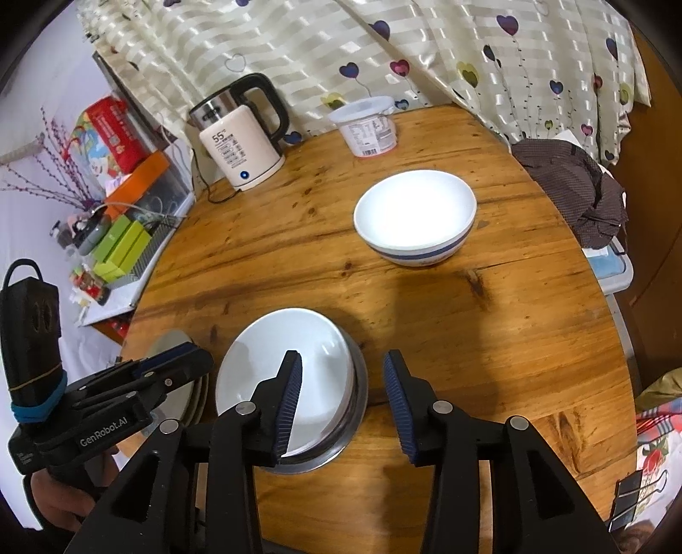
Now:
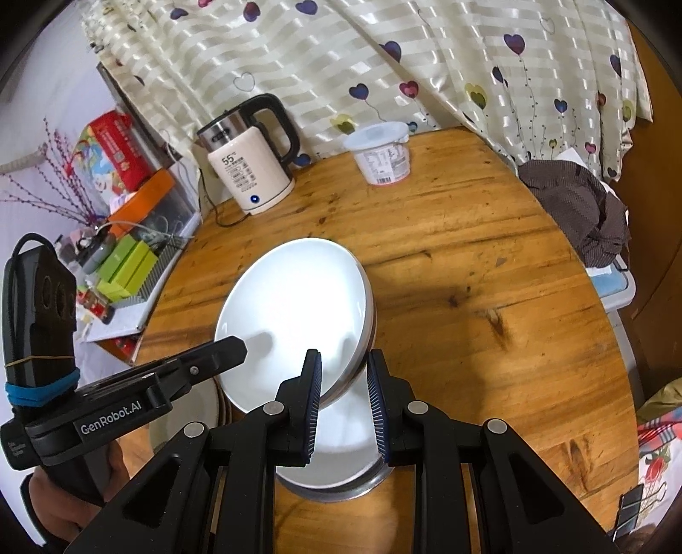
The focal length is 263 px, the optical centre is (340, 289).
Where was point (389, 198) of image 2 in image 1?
[374, 168]
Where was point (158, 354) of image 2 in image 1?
[147, 328]
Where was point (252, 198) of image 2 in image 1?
[242, 174]
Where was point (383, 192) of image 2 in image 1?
[369, 163]
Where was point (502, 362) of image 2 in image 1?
[483, 323]
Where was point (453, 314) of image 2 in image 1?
[431, 274]
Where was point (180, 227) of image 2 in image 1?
[174, 207]
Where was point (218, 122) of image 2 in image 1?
[208, 102]
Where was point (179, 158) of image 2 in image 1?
[174, 140]
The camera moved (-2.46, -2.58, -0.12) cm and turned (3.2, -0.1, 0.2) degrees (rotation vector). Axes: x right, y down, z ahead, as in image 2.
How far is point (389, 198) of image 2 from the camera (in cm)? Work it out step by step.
In image 1: (374, 168)
Lens distortion: too large to triangulate
Depth ≈ 40.4 cm
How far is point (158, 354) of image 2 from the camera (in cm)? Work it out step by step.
In image 1: (147, 328)
Lens distortion: too large to triangulate
Depth ≈ 39.4 cm
